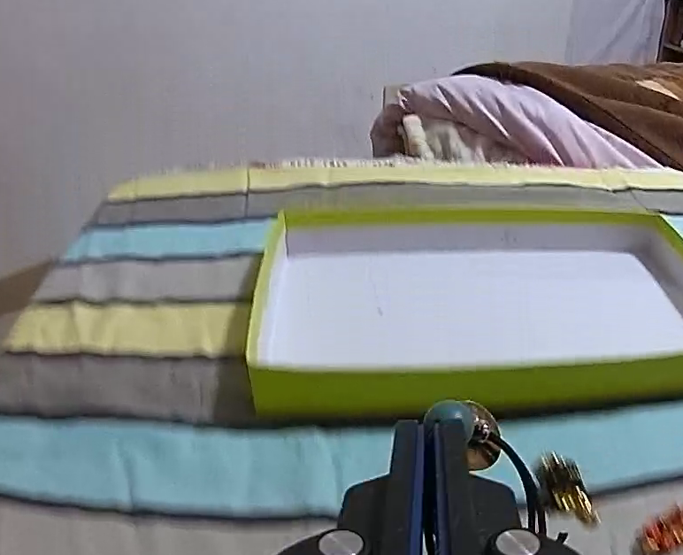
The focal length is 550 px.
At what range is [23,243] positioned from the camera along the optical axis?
1.168 metres

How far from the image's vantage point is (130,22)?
1.063 m

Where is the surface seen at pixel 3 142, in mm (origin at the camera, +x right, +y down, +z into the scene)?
(-778, -305, 1039)

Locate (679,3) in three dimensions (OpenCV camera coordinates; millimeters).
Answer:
(1465, -1270, 1883)

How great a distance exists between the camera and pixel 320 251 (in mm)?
372

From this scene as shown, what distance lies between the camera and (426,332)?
30.3cm

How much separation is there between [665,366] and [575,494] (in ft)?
0.282

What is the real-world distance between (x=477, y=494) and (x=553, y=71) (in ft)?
2.605

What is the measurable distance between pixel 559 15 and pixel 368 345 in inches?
71.82

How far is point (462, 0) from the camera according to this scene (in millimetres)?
1443

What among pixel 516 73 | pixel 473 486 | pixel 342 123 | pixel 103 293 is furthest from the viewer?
pixel 342 123

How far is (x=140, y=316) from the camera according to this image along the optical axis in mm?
325

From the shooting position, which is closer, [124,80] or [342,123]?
[124,80]

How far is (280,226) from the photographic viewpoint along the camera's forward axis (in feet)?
1.163

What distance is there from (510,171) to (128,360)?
365 millimetres

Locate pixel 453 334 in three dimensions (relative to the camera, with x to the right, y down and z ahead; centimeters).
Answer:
(6.3, 3.2, 30.1)

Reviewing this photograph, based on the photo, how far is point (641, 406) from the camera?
9.73 inches

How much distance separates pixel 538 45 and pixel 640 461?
1.790 meters

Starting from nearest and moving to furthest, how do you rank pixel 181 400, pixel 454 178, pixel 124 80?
pixel 181 400 → pixel 454 178 → pixel 124 80

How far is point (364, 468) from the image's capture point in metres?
0.231

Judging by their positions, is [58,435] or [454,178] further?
[454,178]

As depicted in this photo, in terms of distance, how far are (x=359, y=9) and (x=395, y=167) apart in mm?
1024

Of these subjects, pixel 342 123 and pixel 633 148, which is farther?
pixel 342 123
